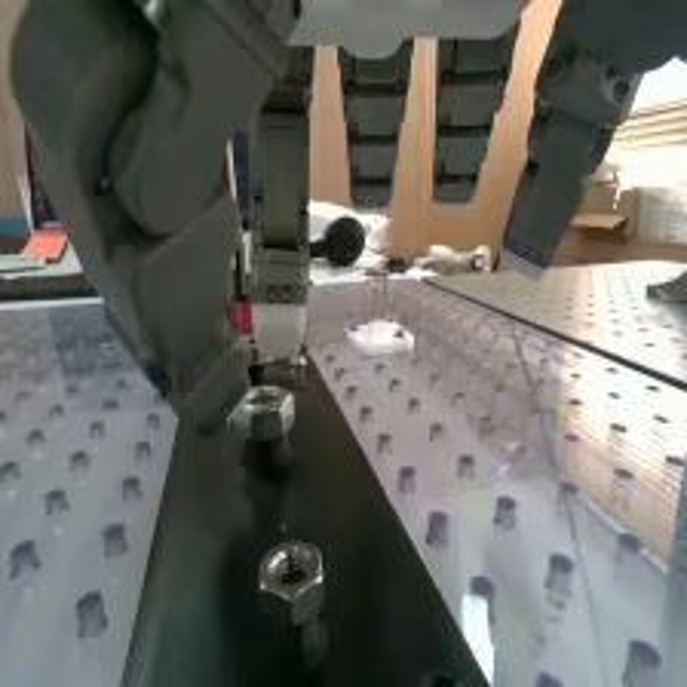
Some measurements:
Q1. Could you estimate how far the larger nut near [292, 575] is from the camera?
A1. 8.6 centimetres

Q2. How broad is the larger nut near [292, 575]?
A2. 1.3 centimetres

